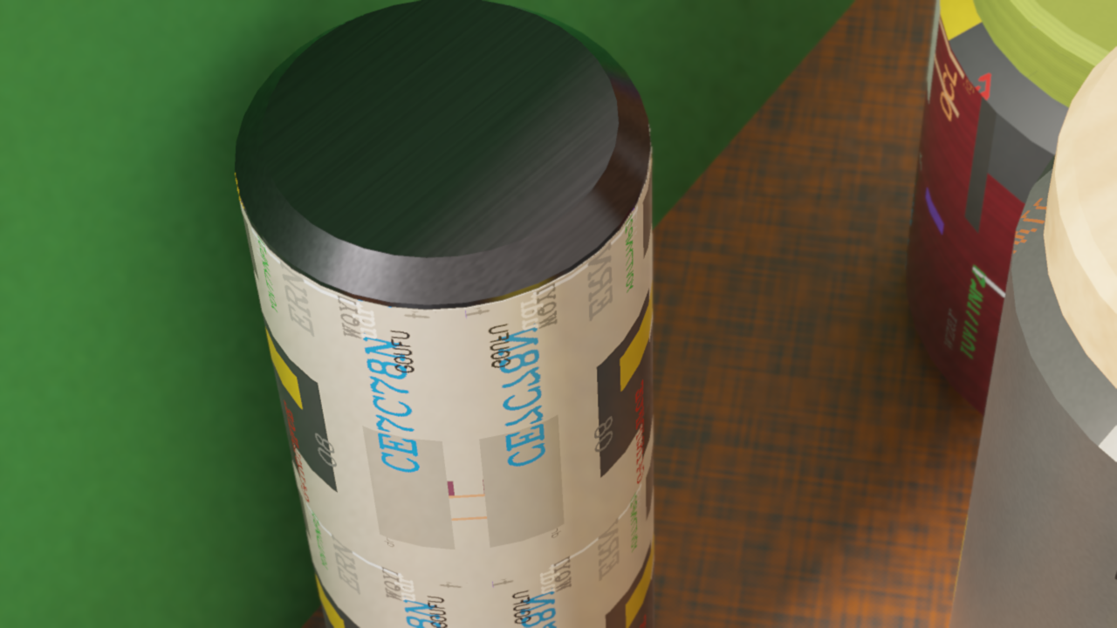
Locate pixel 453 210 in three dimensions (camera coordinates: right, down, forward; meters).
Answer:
(-0.013, -0.013, 0.298)

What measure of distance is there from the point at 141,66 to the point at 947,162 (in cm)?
15.5

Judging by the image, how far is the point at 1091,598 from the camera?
1.012ft

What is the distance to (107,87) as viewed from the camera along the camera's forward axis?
30.2 cm

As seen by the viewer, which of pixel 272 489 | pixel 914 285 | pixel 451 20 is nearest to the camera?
pixel 451 20

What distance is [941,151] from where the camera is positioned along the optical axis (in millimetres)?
409

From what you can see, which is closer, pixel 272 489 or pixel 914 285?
pixel 272 489

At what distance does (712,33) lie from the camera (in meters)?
0.454

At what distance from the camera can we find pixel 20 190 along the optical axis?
0.296m

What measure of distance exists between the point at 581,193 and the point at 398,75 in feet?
0.103

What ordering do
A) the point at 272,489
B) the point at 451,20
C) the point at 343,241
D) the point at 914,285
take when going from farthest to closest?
the point at 914,285 → the point at 272,489 → the point at 451,20 → the point at 343,241

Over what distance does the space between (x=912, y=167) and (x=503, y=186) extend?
196 millimetres

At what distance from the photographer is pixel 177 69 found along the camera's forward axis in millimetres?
313

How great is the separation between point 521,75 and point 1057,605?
98 millimetres

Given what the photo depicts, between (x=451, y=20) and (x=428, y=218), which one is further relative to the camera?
(x=451, y=20)

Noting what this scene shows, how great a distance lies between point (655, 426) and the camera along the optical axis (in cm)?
44.3

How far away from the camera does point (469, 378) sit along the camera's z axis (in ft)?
1.001

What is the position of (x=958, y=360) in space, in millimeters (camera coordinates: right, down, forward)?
(71, 8, 432)

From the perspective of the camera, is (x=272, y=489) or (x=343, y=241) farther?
(x=272, y=489)

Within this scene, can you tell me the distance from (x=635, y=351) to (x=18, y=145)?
0.086 metres

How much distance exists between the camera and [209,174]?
13.00 inches

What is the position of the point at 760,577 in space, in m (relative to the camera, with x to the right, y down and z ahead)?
(0.035, 0.046, 0.421)

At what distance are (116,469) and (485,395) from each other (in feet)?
0.213
